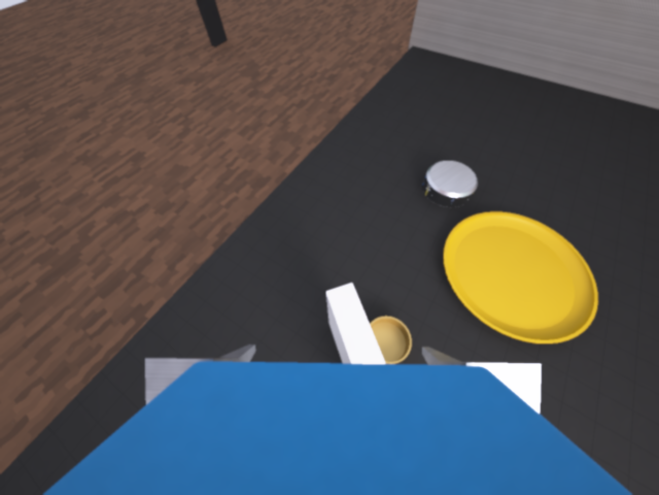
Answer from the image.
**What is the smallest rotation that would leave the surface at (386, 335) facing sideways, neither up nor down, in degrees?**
90 deg

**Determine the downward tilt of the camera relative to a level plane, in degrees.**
60 deg

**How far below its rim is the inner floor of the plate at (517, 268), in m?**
0.012 metres

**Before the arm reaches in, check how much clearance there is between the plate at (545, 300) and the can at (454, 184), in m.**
0.031 metres

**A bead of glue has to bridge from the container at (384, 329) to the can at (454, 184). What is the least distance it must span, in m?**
0.227 metres

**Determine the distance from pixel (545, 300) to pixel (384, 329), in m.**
0.234 metres

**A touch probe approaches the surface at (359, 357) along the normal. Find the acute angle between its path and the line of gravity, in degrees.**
0 deg

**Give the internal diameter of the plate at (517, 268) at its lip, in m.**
0.199 metres

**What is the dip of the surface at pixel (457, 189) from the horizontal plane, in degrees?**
3 deg

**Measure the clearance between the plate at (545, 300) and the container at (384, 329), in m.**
0.091 metres

